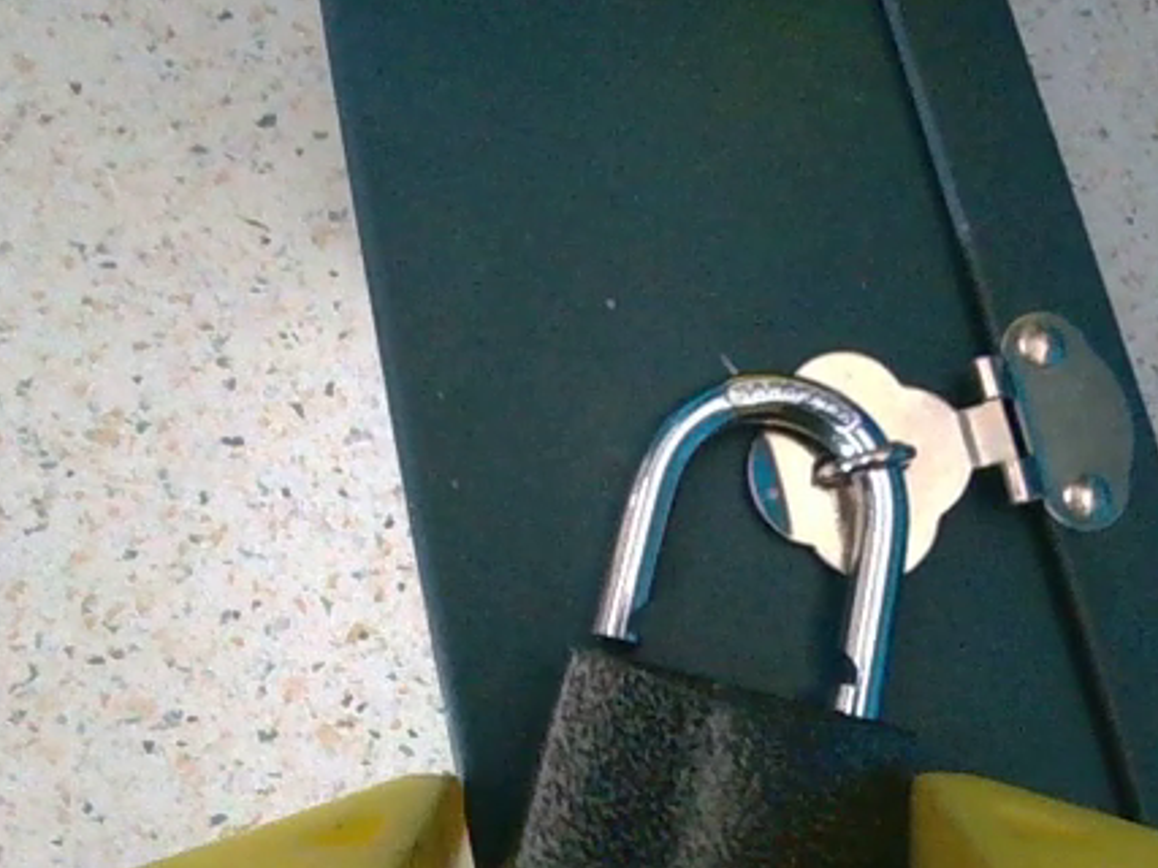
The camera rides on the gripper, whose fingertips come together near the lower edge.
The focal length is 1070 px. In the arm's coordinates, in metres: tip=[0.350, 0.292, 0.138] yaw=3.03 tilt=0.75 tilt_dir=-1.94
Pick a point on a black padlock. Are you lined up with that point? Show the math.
Black padlock: pixel (698, 861)
Where the gripper would land if lowered vertically: (686, 828)
Offset right in the picture ≈ -0.002 m
Offset up in the picture ≈ -0.002 m
Picture right, in the arm's axes = (cos(yaw), sin(yaw)) = (cos(3.03), sin(3.03)) = (-0.994, 0.111)
Picture up, in the arm's axes = (-sin(yaw), cos(yaw)) = (-0.111, -0.994)
Move = offset right × picture right + offset up × picture up = -0.002 × (-0.994, 0.111) + (-0.002) × (-0.111, -0.994) = (0.002, 0.002) m
New position = tip + move = (0.350, 0.292) + (0.002, 0.002) = (0.352, 0.294) m
Distance to move = √(0.002² + 0.002²) = 0.003 m
Lined up (within 0.02 m)? 0.003 < 0.02, so yes
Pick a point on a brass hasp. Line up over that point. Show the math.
Brass hasp: pixel (1064, 421)
Where the gripper would land if lowered vertically: (686, 828)
Offset right in the picture ≈ 0.039 m
Offset up in the picture ≈ 0.038 m
Picture right, in the arm's axes = (cos(yaw), sin(yaw)) = (cos(3.03), sin(3.03)) = (-0.994, 0.111)
Picture up, in the arm's axes = (-sin(yaw), cos(yaw)) = (-0.111, -0.994)
Move = offset right × picture right + offset up × picture up = 0.039 × (-0.994, 0.111) + 0.038 × (-0.111, -0.994) = (-0.043, -0.033) m
New position = tip + move = (0.350, 0.292) + (-0.043, -0.033) = (0.307, 0.259) m
Distance to move = √((-0.043)² + (-0.033)²) = 0.054 m
Already lined up (within 0.02 m)? 0.054 ≥ 0.02, so no
